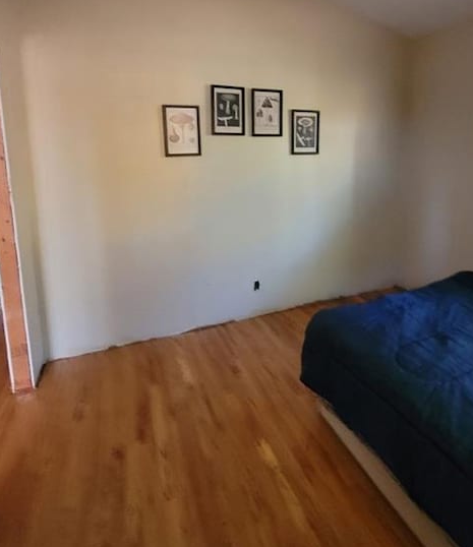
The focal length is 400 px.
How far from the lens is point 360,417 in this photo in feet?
5.77

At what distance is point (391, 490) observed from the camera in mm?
1667

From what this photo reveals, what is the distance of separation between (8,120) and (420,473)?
2.58 m

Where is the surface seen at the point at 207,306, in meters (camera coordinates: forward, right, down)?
(3.36, -0.24, 0.27)

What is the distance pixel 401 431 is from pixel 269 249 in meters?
2.14

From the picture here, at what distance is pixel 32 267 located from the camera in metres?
2.64

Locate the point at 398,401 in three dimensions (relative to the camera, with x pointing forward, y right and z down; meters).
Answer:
(1.56, 0.63, 0.49)

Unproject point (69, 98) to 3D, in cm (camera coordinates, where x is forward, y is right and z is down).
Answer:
(259, -107, -114)

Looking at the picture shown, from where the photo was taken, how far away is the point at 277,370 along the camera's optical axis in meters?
2.73

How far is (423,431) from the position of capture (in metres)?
1.43

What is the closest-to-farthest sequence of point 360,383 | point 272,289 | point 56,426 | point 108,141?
point 360,383 → point 56,426 → point 108,141 → point 272,289

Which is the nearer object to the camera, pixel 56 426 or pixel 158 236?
pixel 56 426

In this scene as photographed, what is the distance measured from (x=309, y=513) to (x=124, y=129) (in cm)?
248

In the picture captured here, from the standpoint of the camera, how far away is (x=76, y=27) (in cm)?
250

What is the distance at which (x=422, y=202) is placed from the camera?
3699 mm

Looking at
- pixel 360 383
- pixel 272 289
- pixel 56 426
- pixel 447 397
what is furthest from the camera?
pixel 272 289

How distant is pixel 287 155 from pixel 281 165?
103 millimetres

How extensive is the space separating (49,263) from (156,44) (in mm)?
1669

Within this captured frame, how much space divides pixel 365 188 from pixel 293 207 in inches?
32.4

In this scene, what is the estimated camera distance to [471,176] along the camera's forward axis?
3.15m

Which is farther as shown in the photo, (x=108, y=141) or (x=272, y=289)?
(x=272, y=289)

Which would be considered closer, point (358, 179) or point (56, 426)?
point (56, 426)

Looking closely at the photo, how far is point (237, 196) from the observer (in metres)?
3.22
